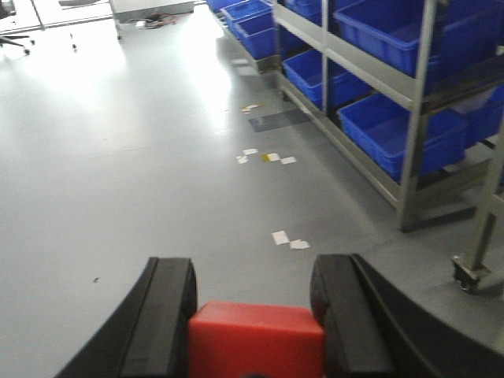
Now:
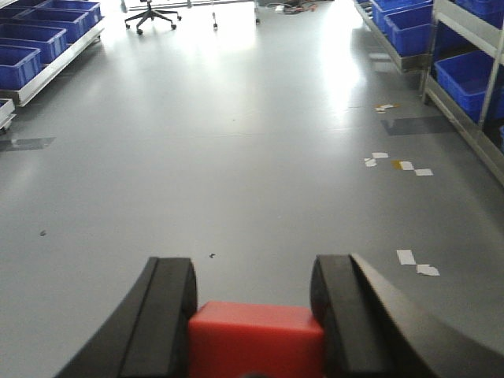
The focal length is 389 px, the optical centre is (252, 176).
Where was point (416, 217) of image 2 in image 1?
[285, 201]
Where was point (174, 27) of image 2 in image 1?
[27, 52]
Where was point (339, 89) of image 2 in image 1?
[207, 96]
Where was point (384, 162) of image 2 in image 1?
[255, 157]
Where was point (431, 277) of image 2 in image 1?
[303, 250]
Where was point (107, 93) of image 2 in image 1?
out of view
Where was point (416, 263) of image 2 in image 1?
[289, 241]
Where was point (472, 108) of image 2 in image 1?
[316, 98]
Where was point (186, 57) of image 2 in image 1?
[45, 81]
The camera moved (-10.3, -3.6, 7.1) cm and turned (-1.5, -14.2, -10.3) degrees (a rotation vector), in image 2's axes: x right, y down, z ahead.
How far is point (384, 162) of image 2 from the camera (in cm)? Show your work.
Same point in image 1: (255, 157)
Lens distortion: small
Without the rotation = (255, 157) rotated by (1.5, 14.2, 10.3) degrees = (358, 156)
Parallax in x = 358 - 384 = -26 px
Pixels from centre = 358 - 252 = 106 px
Depth = (focal length · move right - pixels from centre · move ahead) / parallax = (389 · (-10.3) - 106 · 7.1) / (-26) = (-4006.7 - 752.6) / (-26) = -4759.3 / (-26) = 183.1 cm
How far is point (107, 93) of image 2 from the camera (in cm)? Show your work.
Same point in image 1: out of view, so can't triangulate
Depth ≈ 283.4 cm
